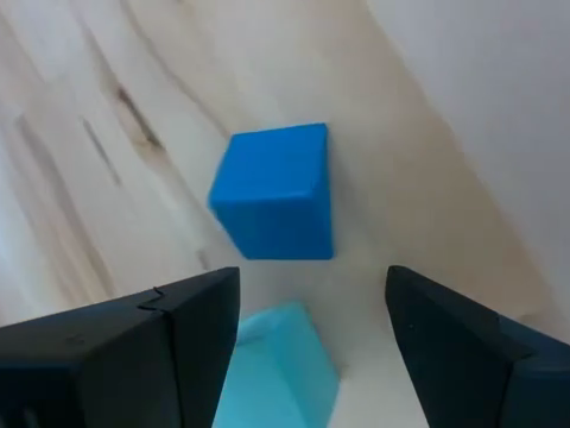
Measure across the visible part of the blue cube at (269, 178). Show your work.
Actual span ≈ 3.9 cm
Edges: (267, 129), (273, 259)
Span in the image = √((273 - 267)² + (259 - 129)²) = 130 px
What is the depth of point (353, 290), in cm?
11.5
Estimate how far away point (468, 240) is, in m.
0.10
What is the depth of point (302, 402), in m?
0.10
